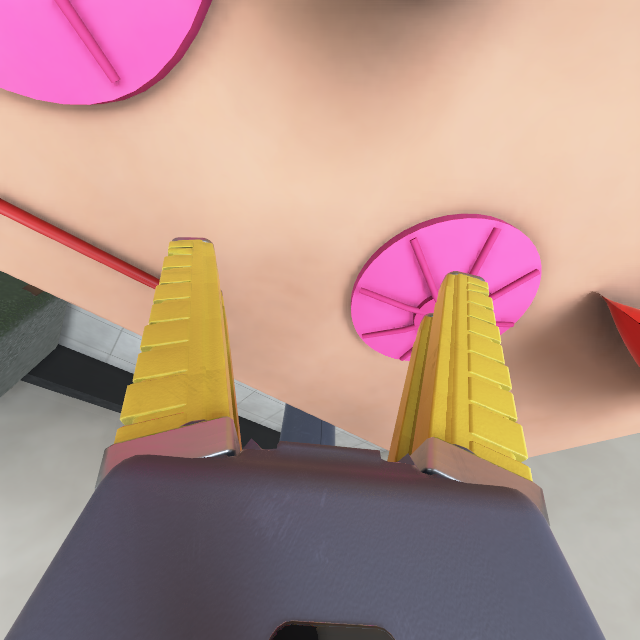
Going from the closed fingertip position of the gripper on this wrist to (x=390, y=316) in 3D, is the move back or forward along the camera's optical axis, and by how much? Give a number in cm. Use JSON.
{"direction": "forward", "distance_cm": 11.0}

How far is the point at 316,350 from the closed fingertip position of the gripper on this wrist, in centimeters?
19.1

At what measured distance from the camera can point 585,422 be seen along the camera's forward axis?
16.57 inches

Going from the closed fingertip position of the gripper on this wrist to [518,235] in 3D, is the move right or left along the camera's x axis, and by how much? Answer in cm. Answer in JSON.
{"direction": "right", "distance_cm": 15.9}

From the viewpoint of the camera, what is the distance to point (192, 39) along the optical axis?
0.145 m

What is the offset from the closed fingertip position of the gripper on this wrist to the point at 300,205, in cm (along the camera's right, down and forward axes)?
(-2.1, -7.6, 6.0)

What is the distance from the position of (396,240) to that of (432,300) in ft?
0.216

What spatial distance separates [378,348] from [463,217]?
0.162m

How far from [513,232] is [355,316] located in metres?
0.153

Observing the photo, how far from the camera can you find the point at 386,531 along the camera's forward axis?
0.044 metres

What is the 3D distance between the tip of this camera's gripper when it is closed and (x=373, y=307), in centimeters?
12.0

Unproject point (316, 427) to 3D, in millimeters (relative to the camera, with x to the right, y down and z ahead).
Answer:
(-9, 271, 622)

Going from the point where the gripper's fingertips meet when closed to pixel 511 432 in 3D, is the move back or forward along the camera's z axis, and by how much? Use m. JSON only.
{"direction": "back", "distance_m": 0.080}

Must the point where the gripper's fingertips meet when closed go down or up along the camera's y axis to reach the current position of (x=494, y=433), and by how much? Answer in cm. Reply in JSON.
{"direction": "down", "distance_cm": 4.9}

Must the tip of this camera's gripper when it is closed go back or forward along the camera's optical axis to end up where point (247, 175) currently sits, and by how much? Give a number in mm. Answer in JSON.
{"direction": "forward", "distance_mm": 47}

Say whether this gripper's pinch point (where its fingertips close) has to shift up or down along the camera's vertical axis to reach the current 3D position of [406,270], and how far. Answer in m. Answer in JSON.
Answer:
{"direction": "up", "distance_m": 0.025}

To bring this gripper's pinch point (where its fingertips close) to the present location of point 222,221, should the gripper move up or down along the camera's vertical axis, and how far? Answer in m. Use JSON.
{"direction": "up", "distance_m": 0.068}

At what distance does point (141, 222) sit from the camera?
0.725 feet

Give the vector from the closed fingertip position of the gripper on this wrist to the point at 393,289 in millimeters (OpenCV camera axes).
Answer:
(66, -10, 90)

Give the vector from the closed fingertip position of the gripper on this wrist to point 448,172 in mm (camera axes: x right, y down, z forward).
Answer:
(92, -92, 40)
